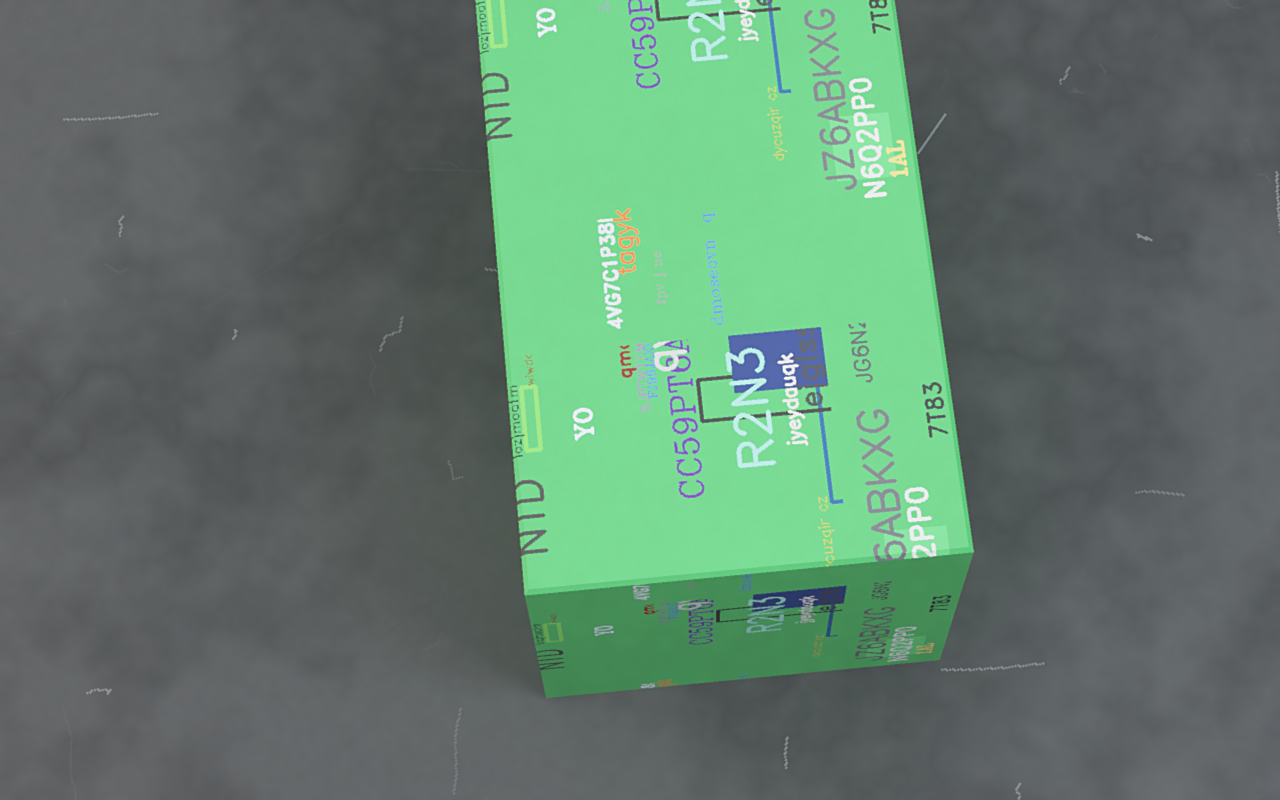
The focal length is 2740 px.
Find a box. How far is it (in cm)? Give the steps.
Location: (719, 340)
Opposite edges: (504, 349), (938, 313)
Apparent size = √((938 - 504)² + (349 - 313)²) = 435 px
Real size ≈ 7.7 cm
Distance from the camera = focal length × real size / apparent size = 2740 × 7.7 / 435 = 48.5 cm
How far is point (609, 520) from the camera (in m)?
0.474
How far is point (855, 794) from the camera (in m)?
0.530
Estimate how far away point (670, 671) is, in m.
0.527
